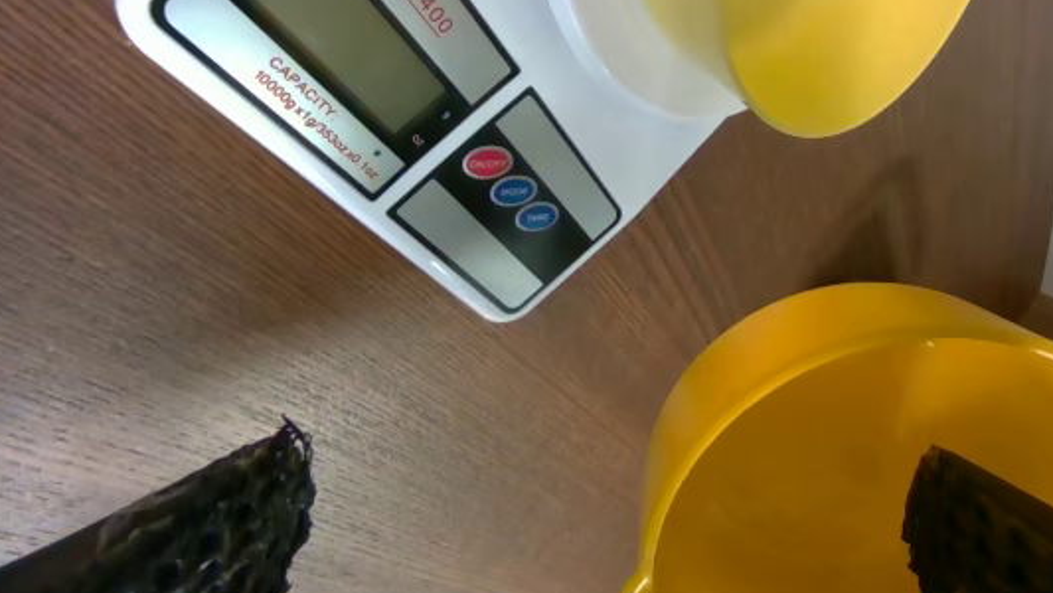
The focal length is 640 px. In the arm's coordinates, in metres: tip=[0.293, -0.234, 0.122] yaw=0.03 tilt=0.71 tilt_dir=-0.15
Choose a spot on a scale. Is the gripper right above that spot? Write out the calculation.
Scale: pixel (441, 60)
Going straight down, the gripper lands at: (331, 193)
Offset right in the image ≈ 0.034 m
Offset up in the image ≈ 0.031 m
Image right, in the arm's axes = (cos(yaw), sin(yaw)) = (cos(0.03), sin(0.03)) = (1.000, 0.030)
Image up, in the arm's axes = (-sin(yaw), cos(yaw)) = (-0.030, 1.000)
Move = offset right · image right + offset up · image up = 0.034 · (1.000, 0.030) + 0.031 · (-0.030, 1.000) = (0.033, 0.032) m
New position = tip + move = (0.293, -0.234) + (0.033, 0.032) = (0.326, -0.202) m
Length of the move = √(0.033² + 0.032²) = 0.046 m
Lined up (within 0.02 m)? 0.046 ≥ 0.02, so no
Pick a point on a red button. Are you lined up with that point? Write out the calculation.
Red button: pixel (488, 163)
Going straight down, the gripper lands at: (331, 193)
Offset right in the image ≈ 0.045 m
Offset up in the image ≈ -0.002 m
Image right, in the arm's axes = (cos(yaw), sin(yaw)) = (cos(0.03), sin(0.03)) = (1.000, 0.030)
Image up, in the arm's axes = (-sin(yaw), cos(yaw)) = (-0.030, 1.000)
Move = offset right · image right + offset up · image up = 0.045 · (1.000, 0.030) + (-0.002) · (-0.030, 1.000) = (0.045, -0.001) m
New position = tip + move = (0.293, -0.234) + (0.045, -0.001) = (0.338, -0.235) m
Length of the move = √(0.045² + (-0.001)²) = 0.045 m
Lined up (within 0.02 m)? 0.045 ≥ 0.02, so no
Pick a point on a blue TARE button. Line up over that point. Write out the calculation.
Blue TARE button: pixel (536, 214)
Going straight down, the gripper lands at: (331, 193)
Offset right in the image ≈ 0.060 m
Offset up in the image ≈ -0.026 m
Image right, in the arm's axes = (cos(yaw), sin(yaw)) = (cos(0.03), sin(0.03)) = (1.000, 0.030)
Image up, in the arm's axes = (-sin(yaw), cos(yaw)) = (-0.030, 1.000)
Move = offset right · image right + offset up · image up = 0.060 · (1.000, 0.030) + (-0.026) · (-0.030, 1.000) = (0.061, -0.024) m
New position = tip + move = (0.293, -0.234) + (0.061, -0.024) = (0.354, -0.258) m
Length of the move = √(0.061² + (-0.024)²) = 0.066 m
Already lined up (within 0.02 m)? 0.066 ≥ 0.02, so no
